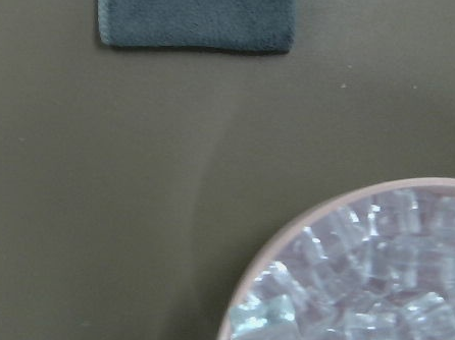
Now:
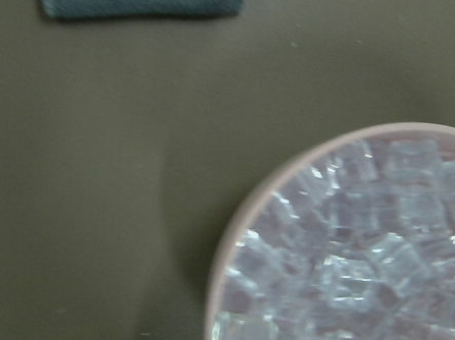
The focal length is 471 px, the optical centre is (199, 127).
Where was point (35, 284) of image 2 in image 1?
[66, 295]
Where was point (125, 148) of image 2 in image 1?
[164, 174]
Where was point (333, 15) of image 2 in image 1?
[387, 59]
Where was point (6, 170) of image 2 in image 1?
[52, 184]
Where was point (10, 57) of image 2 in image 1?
[67, 79]
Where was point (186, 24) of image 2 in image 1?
[234, 59]
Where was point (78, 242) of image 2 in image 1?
[110, 260]
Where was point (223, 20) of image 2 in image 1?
[272, 58]
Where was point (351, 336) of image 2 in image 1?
out of view
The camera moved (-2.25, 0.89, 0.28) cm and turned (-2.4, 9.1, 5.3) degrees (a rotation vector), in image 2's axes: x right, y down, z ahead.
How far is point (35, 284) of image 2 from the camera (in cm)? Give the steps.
Match in image 1: (66, 295)
Lens distortion: small
Without the rotation = (66, 295) rotated by (2.4, -9.1, -5.3) degrees = (0, 297)
Shift in x = 0 - 35 = -35 px
Pixels from centre = 0 - 199 = -199 px
Depth = (focal length * move right - pixels from centre * move ahead) / shift = (471 * (-2.25) - (-199) * 0.28) / (-35) = (-1059.75 - (-55.72)) / (-35) = -1004.03 / (-35) = 28.7 cm
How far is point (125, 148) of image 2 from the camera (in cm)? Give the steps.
Match in image 1: (164, 174)
Lens distortion: small
Without the rotation = (164, 174) rotated by (2.4, -9.1, -5.3) degrees = (91, 162)
Shift in x = 91 - 125 = -34 px
Pixels from centre = 91 - 199 = -108 px
Depth = (focal length * move right - pixels from centre * move ahead) / shift = (471 * (-2.25) - (-108) * 0.28) / (-34) = (-1059.75 - (-30.24)) / (-34) = -1029.51 / (-34) = 30.3 cm
